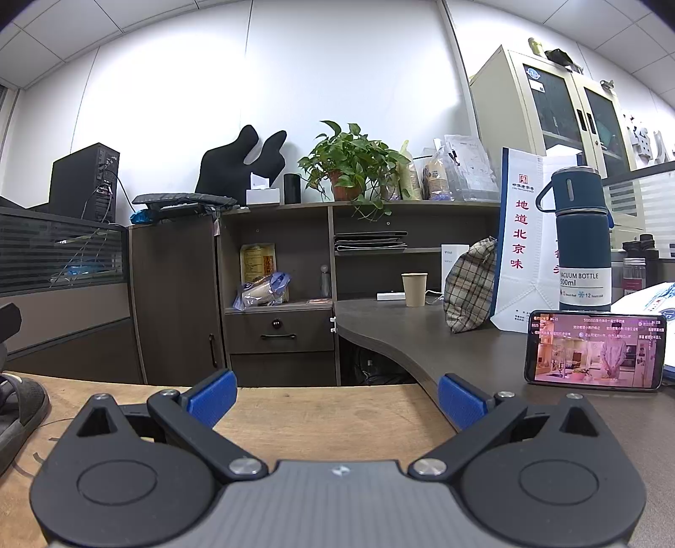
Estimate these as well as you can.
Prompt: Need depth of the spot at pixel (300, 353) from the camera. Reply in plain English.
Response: Depth: 1.12 m.

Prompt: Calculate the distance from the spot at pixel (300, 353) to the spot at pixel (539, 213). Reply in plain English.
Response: Just about 0.90 m.

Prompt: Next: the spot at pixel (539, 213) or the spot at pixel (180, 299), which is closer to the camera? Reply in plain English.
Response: It's the spot at pixel (539, 213).

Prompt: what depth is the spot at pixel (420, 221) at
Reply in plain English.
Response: Maybe 1.36 m.

